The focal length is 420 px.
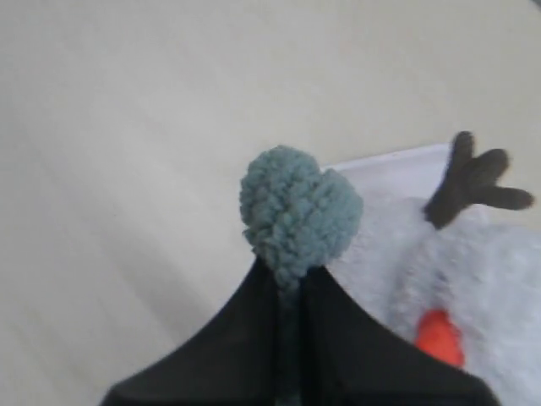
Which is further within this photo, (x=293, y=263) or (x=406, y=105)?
(x=406, y=105)

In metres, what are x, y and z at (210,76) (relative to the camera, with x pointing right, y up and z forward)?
(-0.055, 0.101, 0.385)

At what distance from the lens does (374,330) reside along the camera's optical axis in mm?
75

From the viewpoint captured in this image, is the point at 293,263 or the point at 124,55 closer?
the point at 293,263

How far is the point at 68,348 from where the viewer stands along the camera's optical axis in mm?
323

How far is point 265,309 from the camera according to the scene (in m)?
0.084

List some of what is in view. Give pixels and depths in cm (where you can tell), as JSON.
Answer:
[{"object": "scarf", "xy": [299, 212], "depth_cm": 10.8}, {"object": "snowman", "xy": [472, 288]}]

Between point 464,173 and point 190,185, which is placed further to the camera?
point 190,185

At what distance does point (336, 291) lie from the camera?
0.301 ft

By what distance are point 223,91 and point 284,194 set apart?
0.289 meters

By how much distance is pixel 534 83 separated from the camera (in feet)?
1.399

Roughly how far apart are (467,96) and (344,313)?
39.5cm

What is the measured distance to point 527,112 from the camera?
0.418 meters

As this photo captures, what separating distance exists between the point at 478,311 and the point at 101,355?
0.271 meters

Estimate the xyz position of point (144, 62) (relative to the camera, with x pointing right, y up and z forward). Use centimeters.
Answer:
(-11.4, 11.2, 38.0)

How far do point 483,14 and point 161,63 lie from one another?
0.330 m

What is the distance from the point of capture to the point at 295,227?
108 mm

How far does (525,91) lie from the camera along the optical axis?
423 millimetres
